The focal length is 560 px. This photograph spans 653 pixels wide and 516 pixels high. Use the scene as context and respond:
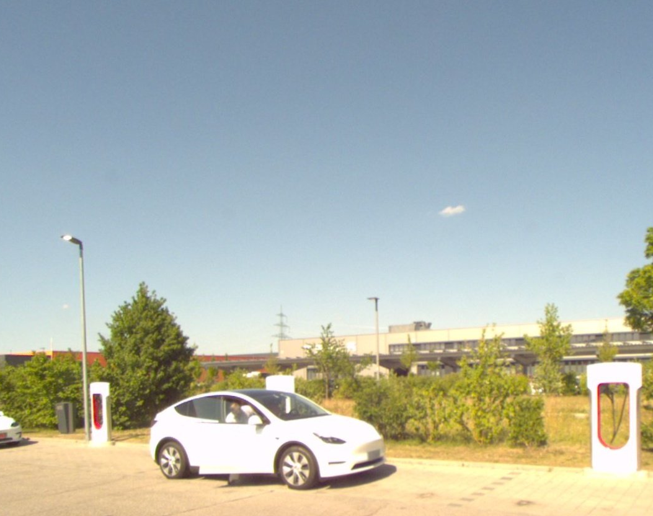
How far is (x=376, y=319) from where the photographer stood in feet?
81.3

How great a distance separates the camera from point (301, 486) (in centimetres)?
835

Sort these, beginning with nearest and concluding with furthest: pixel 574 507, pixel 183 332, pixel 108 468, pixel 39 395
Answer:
pixel 574 507 → pixel 108 468 → pixel 39 395 → pixel 183 332

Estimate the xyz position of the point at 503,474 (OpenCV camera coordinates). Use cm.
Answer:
(315, 375, 911)

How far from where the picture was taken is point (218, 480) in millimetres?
8689

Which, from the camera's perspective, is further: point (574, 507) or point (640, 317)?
point (640, 317)

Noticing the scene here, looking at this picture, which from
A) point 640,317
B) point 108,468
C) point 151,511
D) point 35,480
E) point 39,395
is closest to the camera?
point 151,511

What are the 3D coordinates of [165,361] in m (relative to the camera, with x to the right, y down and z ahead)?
(-6.55, 4.37, 23.76)

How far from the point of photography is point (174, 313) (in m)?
25.7

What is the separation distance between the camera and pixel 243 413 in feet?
33.7

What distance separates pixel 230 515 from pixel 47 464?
856 cm

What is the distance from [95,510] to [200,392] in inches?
1552

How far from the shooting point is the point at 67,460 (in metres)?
14.2

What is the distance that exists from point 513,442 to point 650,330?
17.3 feet

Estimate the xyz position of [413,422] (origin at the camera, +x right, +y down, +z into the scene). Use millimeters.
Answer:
(2069, 3766, 12496)

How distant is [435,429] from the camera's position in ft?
41.5

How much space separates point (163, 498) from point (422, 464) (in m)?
4.86

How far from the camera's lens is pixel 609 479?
7.86 meters

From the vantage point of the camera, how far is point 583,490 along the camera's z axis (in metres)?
7.73

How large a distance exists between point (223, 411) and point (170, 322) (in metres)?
15.3

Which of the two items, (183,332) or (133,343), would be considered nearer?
(133,343)

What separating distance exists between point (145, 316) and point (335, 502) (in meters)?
17.9

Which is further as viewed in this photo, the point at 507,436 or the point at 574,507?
the point at 507,436
